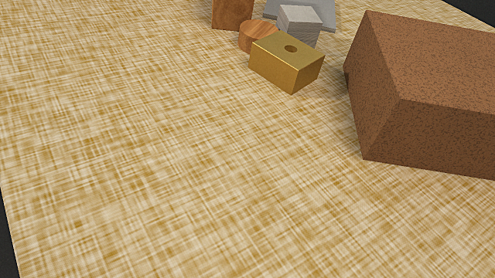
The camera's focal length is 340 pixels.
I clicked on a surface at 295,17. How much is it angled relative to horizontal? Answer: 1°
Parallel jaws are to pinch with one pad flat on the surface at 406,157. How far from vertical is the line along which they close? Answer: 90°
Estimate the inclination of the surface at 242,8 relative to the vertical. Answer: 0°
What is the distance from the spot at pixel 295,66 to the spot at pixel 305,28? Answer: 8 cm
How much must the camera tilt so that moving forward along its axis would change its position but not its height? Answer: 45°
